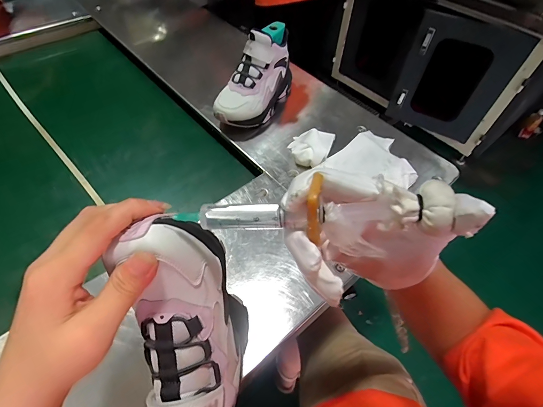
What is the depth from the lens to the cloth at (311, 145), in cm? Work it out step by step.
Edge pixels: (287, 147), (331, 147)
Real size parallel to the image plane ≈ 8.4 cm
Size in the image = 331 - 287 = 44 px
Focal length ≈ 300 px
Distance = focal length · real size / size in the image = 300 · 8.4 / 44 = 57.3 cm
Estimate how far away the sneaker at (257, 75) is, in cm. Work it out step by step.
Edge pixels: (284, 23), (233, 126)
Real size parallel to the image plane ≈ 23.3 cm
Size in the image = √((284 - 233)² + (126 - 23)²) = 115 px
Distance = focal length · real size / size in the image = 300 · 23.3 / 115 = 60.8 cm
